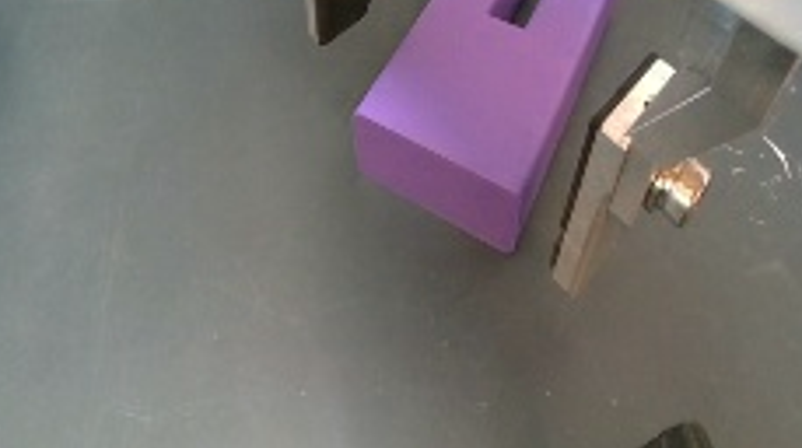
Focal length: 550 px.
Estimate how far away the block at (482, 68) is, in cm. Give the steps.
Real size ≈ 5.2 cm
Endpoints: (408, 38), (570, 104)
Apparent size = sqrt((570 - 408)^2 + (104 - 38)^2) = 175 px
Depth = focal length * real size / apparent size = 550 * 5.2 / 175 = 16.3 cm
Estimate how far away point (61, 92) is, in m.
0.20
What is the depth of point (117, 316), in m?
0.15
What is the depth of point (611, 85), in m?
0.19
